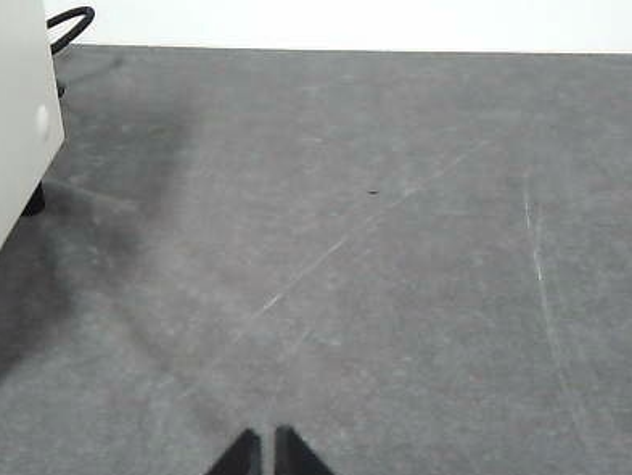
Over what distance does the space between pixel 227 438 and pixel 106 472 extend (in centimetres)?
4.6

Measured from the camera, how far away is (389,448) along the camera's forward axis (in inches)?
10.73

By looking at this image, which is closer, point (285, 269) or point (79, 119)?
point (285, 269)

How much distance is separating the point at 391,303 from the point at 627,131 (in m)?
0.30

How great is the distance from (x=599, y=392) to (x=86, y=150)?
34.3 cm

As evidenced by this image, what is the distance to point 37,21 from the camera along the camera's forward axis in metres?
0.37

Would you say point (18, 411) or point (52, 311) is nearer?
point (18, 411)

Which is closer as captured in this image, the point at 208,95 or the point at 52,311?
the point at 52,311

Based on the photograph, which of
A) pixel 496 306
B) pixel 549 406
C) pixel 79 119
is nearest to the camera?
pixel 549 406

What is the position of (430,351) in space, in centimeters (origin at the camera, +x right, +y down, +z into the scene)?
(5.0, 5.1, 32.3)

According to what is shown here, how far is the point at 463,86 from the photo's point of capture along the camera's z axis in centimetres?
62.9

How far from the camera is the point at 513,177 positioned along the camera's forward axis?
480 mm

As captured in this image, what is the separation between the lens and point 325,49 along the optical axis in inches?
27.28

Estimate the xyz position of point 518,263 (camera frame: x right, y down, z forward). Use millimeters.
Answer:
(106, 14, 391)

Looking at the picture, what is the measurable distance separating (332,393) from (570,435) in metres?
0.09

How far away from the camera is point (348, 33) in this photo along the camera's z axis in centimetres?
68.3

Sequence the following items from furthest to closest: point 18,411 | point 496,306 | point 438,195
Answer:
point 438,195 > point 496,306 > point 18,411

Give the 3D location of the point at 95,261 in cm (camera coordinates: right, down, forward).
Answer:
(-11.4, 1.2, 36.7)

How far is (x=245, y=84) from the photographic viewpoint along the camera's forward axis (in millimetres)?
608

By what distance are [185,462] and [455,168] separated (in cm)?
29.7

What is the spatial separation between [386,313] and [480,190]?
149 mm

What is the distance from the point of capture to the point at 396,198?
1.467ft

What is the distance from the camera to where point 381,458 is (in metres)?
0.27
